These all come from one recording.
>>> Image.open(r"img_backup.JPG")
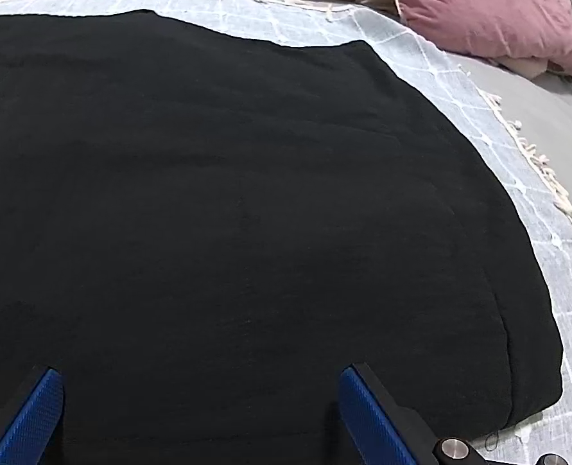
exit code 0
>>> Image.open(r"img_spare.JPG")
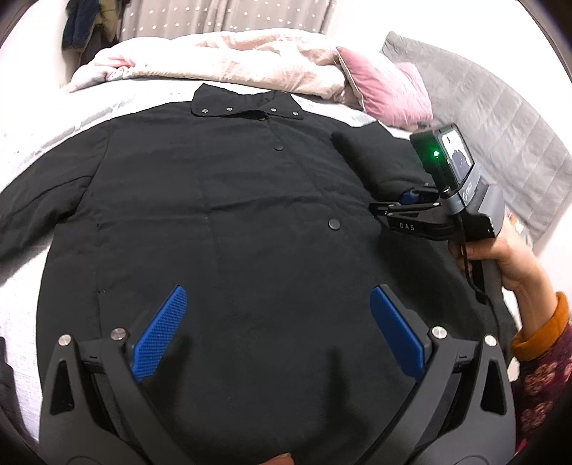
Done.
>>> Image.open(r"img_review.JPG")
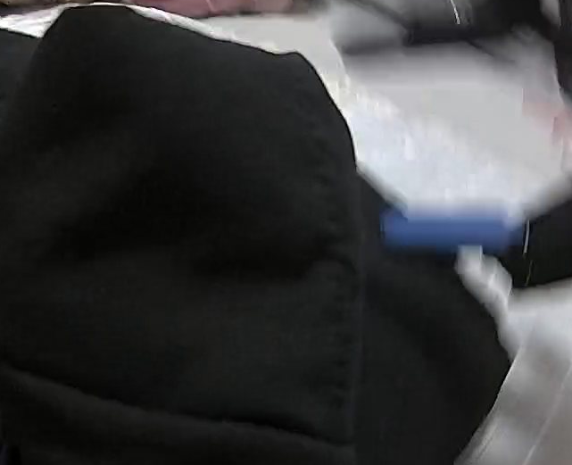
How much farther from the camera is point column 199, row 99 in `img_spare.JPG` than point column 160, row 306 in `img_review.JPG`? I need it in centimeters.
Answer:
29.6
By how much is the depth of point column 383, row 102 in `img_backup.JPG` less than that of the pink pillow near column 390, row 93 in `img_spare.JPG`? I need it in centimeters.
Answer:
38.1
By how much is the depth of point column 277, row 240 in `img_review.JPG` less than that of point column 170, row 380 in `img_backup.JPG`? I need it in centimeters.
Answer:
4.9
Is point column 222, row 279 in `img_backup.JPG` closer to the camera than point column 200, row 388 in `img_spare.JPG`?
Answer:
No.
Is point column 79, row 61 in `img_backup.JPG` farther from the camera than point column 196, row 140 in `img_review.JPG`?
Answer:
Yes.
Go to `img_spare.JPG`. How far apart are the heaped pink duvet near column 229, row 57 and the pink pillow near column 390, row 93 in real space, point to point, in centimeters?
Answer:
61.7
